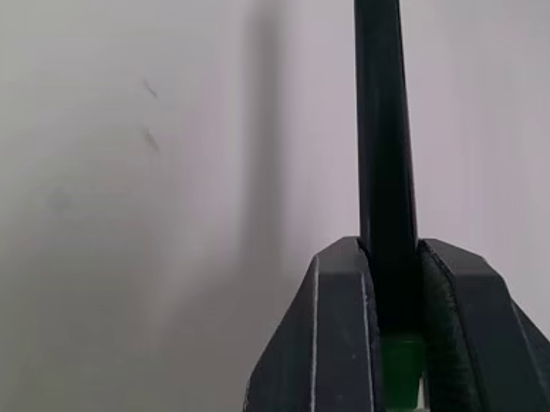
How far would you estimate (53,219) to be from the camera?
0.517 feet

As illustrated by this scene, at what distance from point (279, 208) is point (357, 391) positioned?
4.65 inches

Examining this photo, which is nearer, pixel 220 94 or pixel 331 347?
pixel 331 347

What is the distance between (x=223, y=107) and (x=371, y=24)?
103mm

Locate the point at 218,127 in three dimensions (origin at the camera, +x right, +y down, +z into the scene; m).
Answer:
(-0.019, -0.026, 0.190)

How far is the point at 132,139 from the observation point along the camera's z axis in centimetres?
17.8

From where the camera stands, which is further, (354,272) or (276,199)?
(276,199)

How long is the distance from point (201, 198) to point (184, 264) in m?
0.024

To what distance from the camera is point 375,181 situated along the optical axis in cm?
9.2

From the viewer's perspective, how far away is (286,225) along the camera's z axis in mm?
173

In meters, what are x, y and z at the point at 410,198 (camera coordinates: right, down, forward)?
(0.022, -0.001, 0.091)

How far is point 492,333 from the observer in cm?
6.5

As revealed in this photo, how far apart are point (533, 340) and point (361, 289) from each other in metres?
0.022

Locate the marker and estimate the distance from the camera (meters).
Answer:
[381, 95], 0.095 meters

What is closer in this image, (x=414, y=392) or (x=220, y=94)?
(x=414, y=392)

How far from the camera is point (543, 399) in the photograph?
58 millimetres

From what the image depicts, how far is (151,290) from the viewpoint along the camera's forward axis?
0.151 meters

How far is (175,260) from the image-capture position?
158mm
